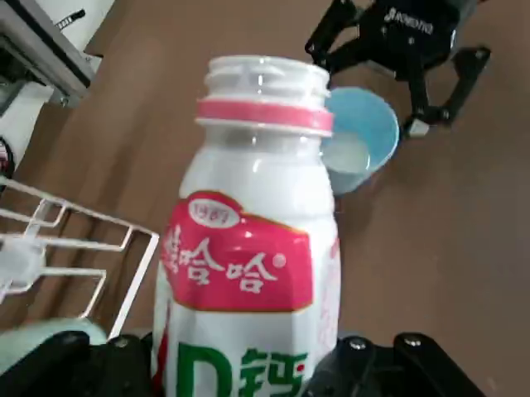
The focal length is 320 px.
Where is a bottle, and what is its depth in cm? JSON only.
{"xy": [249, 280], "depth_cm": 7.7}
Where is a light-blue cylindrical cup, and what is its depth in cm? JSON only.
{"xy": [363, 142], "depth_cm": 31.5}
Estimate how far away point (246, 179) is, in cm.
7.9
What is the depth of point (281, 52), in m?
0.381
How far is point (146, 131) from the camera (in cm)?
36.3
